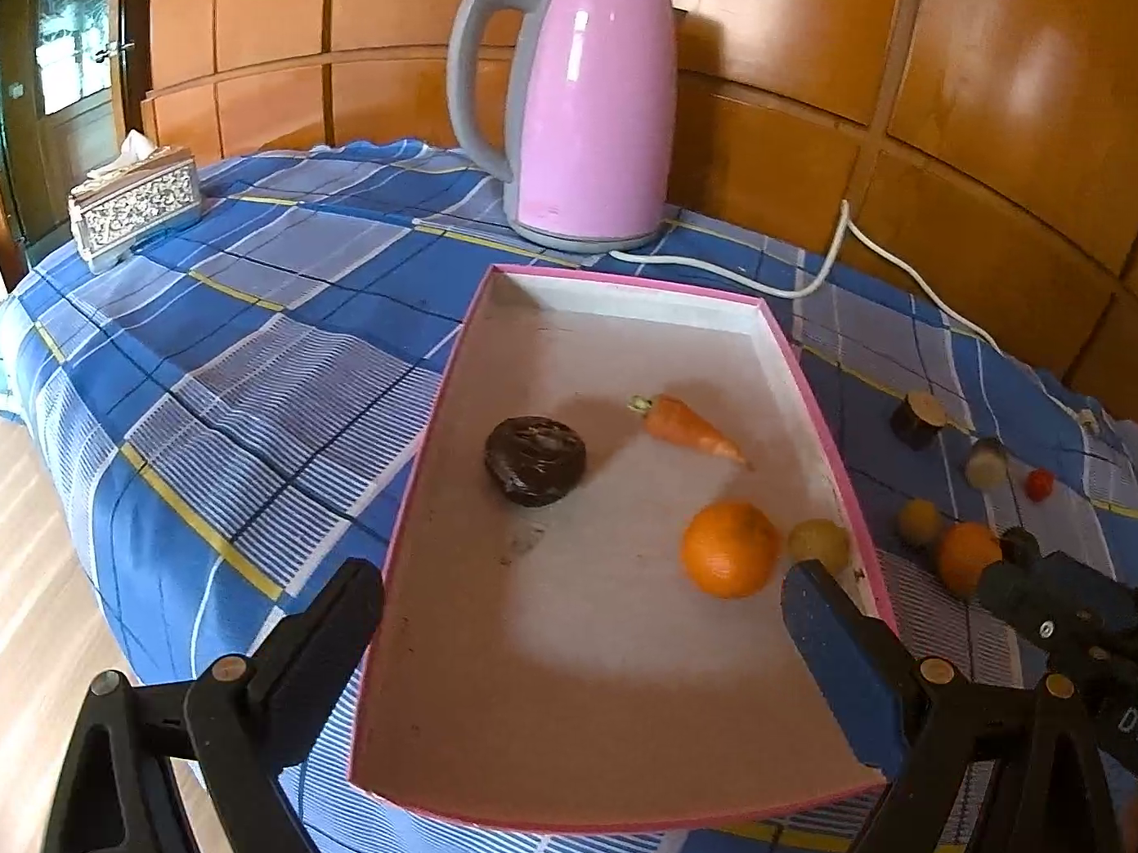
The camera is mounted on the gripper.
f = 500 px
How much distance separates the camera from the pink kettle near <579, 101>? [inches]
The depth is 12.7 inches.
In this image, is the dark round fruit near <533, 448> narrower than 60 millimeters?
Yes
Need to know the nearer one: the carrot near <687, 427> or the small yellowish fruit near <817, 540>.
the small yellowish fruit
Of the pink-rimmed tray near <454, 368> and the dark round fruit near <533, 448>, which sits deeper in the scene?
The pink-rimmed tray, by depth.
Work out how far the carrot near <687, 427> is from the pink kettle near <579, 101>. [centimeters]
Around 26.0 centimeters, point to point.
